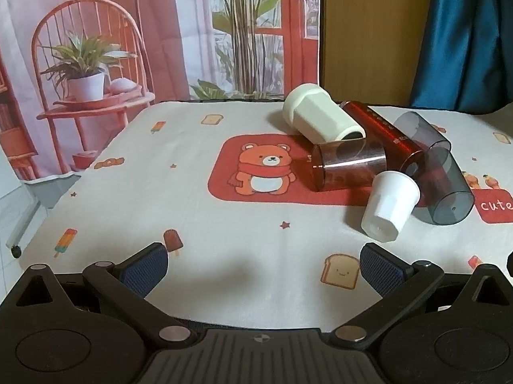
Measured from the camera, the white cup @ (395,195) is three hundred twenty millimetres away.
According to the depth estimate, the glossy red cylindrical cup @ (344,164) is three hundred eighty-four millimetres from the camera.
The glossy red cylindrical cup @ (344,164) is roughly sixty-six millimetres across.
